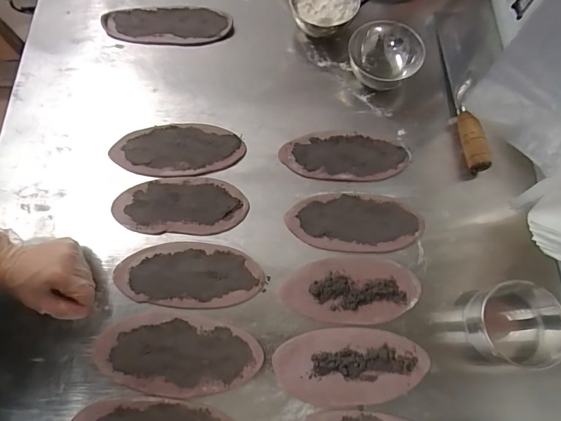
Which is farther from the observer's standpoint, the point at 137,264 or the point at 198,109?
the point at 198,109

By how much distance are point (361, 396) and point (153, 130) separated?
463 millimetres

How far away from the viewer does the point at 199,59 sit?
2.007ft

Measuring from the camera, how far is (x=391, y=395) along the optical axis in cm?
44.5

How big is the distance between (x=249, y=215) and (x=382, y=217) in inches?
7.34

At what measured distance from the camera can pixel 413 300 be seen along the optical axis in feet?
1.581

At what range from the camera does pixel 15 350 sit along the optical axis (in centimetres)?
46.6

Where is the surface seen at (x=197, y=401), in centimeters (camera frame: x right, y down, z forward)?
(-9.8, 22.6, 44.3)

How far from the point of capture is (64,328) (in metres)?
0.473

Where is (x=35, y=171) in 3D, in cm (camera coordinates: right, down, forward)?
(-35.7, -5.6, 54.3)

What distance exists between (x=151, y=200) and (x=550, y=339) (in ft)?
1.710

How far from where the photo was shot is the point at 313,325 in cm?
47.3

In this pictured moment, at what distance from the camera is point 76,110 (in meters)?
0.580

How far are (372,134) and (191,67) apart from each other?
1.018ft

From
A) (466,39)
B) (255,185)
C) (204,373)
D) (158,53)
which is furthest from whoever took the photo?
(466,39)

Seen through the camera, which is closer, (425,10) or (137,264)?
(137,264)

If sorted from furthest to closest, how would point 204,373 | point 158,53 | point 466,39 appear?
point 466,39, point 158,53, point 204,373

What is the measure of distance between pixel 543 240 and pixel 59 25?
0.816 m

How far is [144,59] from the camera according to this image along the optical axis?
0.611 meters

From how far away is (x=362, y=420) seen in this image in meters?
0.435

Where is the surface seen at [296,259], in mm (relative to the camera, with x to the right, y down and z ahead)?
(21, 66, 504)

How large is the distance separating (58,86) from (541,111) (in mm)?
691

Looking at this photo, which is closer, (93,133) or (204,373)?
(204,373)
